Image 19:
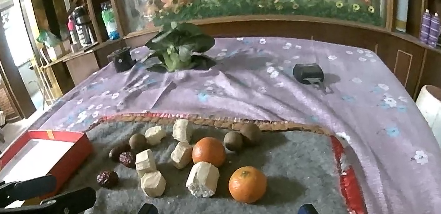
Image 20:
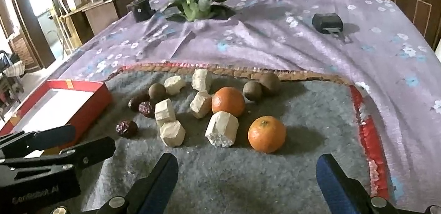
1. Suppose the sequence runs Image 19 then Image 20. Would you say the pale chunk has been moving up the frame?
yes
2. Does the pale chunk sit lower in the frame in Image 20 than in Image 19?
no
